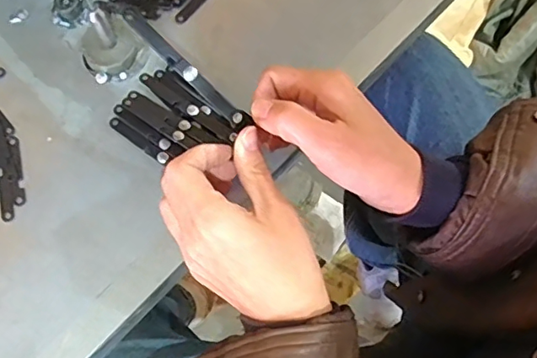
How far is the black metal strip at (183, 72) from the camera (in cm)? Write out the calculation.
Opposite edges: (121, 11), (245, 126)
Actual size ≈ 9.7 cm
Apparent size = √((245 − 121)² + (126 − 11)²) = 169 px
Focal length ≈ 530 px
Distance = focal length × actual size ÷ apparent size = 530 × 9.7 ÷ 169 = 30.4 cm
